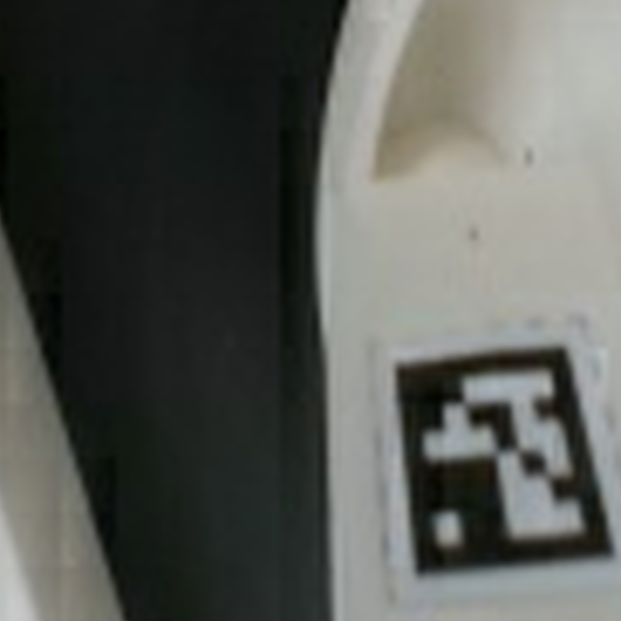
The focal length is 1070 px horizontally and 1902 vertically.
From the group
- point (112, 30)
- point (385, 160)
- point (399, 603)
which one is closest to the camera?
point (399, 603)

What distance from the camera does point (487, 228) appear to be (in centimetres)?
13.5

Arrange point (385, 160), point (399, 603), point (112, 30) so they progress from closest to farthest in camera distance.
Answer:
point (399, 603) < point (385, 160) < point (112, 30)

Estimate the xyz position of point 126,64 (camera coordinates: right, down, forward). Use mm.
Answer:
(-30, -22, 172)

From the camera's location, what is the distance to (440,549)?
0.109m

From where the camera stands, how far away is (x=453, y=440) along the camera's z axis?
0.117 metres

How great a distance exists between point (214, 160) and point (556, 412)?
0.074 m

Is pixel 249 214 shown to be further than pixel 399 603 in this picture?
Yes

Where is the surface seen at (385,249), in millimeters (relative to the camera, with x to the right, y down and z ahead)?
(9, -4, 134)

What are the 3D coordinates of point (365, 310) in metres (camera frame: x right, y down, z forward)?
(0.007, 0.000, 0.128)

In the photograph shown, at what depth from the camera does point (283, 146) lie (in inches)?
6.88

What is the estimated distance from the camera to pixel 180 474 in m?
0.186

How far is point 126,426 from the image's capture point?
18.4 centimetres

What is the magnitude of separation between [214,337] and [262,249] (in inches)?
0.47

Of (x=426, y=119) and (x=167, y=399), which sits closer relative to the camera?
(x=426, y=119)

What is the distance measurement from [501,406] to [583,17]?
0.179 ft

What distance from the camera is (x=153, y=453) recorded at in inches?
7.27

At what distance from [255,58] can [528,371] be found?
0.216 feet

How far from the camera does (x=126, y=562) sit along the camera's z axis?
18.8 cm

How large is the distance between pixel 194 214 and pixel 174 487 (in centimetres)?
2.8

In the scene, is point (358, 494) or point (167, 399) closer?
point (358, 494)

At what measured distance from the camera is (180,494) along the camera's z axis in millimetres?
186

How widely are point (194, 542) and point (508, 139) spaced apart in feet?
0.221
